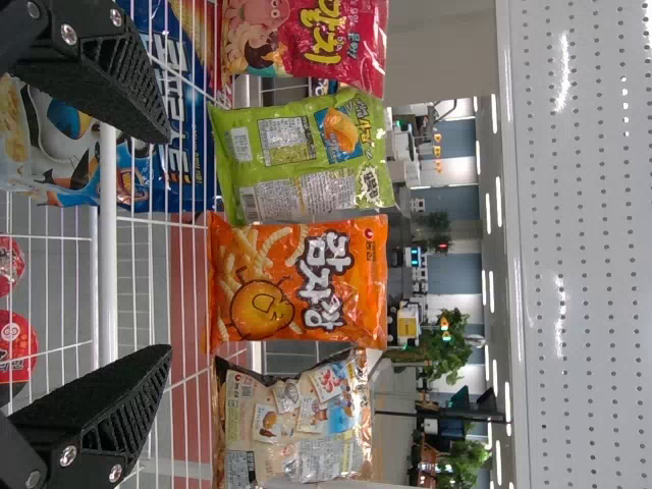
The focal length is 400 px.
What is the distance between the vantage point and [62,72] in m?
0.110

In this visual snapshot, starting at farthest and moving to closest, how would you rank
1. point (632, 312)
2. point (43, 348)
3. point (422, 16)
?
point (422, 16), point (43, 348), point (632, 312)

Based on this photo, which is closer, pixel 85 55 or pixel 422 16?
pixel 85 55

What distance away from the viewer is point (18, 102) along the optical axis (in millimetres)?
467

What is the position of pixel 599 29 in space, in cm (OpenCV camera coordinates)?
(31.0, -24.6, 45.8)

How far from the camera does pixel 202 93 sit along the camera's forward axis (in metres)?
0.479

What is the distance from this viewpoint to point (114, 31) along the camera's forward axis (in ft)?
0.388

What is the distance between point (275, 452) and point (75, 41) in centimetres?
43.8

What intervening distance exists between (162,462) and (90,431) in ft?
1.975

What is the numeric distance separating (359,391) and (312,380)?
2.47 inches

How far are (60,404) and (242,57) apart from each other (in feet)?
1.520

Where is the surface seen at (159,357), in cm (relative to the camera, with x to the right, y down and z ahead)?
(-6.5, 4.4, 15.1)

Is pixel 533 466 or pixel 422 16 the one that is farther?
pixel 422 16

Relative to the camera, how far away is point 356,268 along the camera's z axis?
1.587 feet

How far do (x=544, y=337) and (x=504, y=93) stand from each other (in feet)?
0.963

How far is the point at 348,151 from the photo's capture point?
0.515 meters

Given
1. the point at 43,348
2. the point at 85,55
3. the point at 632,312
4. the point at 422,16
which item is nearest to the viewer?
the point at 85,55

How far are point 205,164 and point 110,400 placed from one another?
0.446m

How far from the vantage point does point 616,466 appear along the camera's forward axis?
43.5 centimetres

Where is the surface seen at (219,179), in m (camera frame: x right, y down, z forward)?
(-0.141, -0.079, 0.511)

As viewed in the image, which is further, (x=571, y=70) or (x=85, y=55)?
(x=571, y=70)

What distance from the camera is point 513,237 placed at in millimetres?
471

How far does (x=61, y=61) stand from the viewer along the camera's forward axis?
0.105 m
